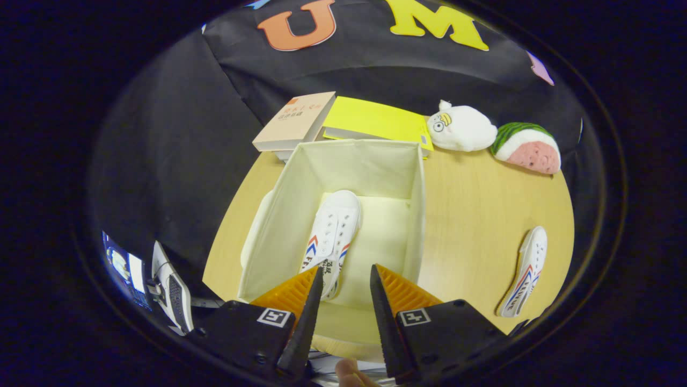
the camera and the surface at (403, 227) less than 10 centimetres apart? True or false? False
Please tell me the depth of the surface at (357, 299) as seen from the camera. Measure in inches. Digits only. 9.5
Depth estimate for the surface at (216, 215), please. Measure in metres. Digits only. 0.680
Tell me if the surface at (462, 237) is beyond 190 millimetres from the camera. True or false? True
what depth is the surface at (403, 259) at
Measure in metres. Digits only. 0.270
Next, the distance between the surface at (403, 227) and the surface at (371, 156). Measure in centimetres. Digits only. 15.8
